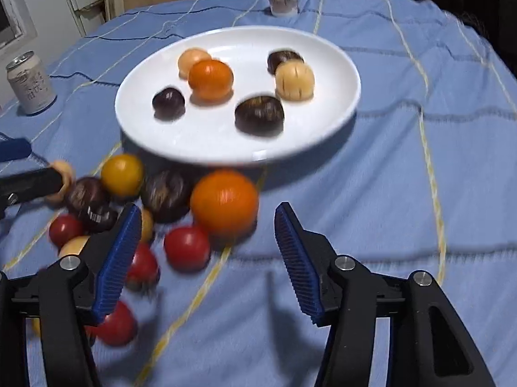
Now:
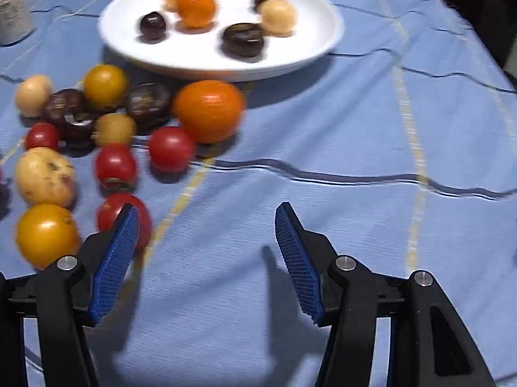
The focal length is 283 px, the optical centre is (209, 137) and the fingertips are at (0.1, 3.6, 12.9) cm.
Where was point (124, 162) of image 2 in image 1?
[142, 260]
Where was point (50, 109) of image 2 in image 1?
[72, 199]
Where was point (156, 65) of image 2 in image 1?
[170, 155]
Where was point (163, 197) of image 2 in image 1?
[181, 291]
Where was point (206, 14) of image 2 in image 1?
[221, 85]
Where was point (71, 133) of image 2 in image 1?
[92, 227]
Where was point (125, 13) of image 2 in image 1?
[139, 90]
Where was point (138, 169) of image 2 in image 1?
[155, 267]
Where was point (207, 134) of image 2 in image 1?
[221, 230]
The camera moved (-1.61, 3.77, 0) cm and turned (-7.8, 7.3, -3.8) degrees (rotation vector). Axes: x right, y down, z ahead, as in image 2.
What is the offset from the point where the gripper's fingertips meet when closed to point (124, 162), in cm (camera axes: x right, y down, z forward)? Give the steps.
Match in image 1: (142, 260)
Lens distortion: too large to triangulate
Estimated depth ≈ 16.0 cm
Right of the camera ≈ -5.0 cm
Down from the camera ≈ 1.5 cm
Offset = (right, down, depth) - fingertips = (-5.0, 1.5, 16.0) - (0.1, 3.6, 12.9) = (-5.1, -2.1, 3.1) cm
Between the fingers? no
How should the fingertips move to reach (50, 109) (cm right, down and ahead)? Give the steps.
Match in image 1: (72, 199)
Lens distortion: too large to triangulate
Estimated depth ≈ 20.5 cm
Right of the camera ≈ -13.0 cm
Down from the camera ≈ -2.3 cm
Offset = (right, down, depth) - fingertips = (-13.0, -2.3, 20.5) - (0.1, 3.6, 12.9) = (-13.1, -5.9, 7.6) cm
Between the fingers? no
